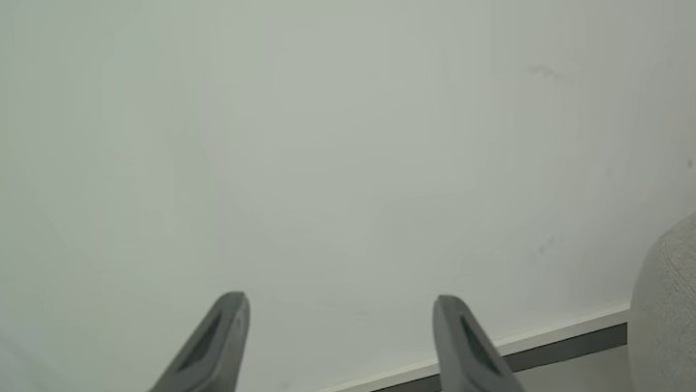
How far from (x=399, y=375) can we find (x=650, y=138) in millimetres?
493

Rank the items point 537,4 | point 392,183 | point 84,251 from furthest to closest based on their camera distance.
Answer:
point 84,251, point 392,183, point 537,4

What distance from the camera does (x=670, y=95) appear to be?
1.835 feet

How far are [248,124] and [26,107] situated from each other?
0.320m

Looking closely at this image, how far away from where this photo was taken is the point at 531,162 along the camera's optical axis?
0.606 m

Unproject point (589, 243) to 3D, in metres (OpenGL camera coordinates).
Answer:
(0.329, -0.064, -0.634)

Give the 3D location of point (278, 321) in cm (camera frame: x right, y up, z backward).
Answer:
(-11.6, -20.5, -74.7)

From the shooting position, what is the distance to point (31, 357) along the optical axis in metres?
0.855

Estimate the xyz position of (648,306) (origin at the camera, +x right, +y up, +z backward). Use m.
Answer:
(0.245, -0.089, -0.369)

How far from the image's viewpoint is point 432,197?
64.0 cm

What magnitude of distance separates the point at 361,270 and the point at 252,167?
215 mm

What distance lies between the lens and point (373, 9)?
0.570 metres

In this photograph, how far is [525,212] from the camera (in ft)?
2.070

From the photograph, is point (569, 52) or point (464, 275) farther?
point (464, 275)

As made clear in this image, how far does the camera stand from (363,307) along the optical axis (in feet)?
2.353

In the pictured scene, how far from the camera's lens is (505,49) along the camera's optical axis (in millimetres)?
566

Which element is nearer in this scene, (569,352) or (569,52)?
(569,52)

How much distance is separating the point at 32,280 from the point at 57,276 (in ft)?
0.177

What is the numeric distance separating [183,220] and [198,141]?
0.126 meters

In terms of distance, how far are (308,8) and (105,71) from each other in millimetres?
281

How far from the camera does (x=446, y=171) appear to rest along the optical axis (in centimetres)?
62.6

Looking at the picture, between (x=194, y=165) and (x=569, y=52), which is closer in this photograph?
(x=569, y=52)

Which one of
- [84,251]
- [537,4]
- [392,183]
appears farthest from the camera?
[84,251]
